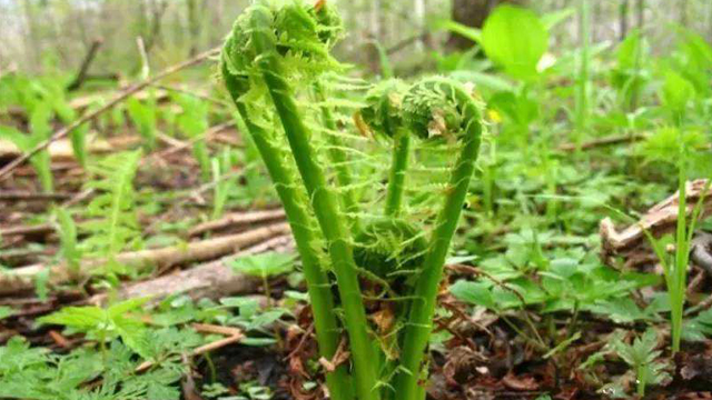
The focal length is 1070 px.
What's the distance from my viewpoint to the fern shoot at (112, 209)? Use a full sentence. The scene depth at the fern shoot at (112, 209) is 877 mm.
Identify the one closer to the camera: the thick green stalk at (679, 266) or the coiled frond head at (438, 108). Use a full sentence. From the camera's viewpoint, the closer of the thick green stalk at (679, 266) and the coiled frond head at (438, 108) is the coiled frond head.
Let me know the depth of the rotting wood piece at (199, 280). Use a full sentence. Seen from the camera, the rotting wood piece at (199, 280) lies at a depth of 905 mm.
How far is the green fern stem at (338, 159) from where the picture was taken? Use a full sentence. In camera coordinates, the green fern stem at (338, 159) has a depth of 626 mm.
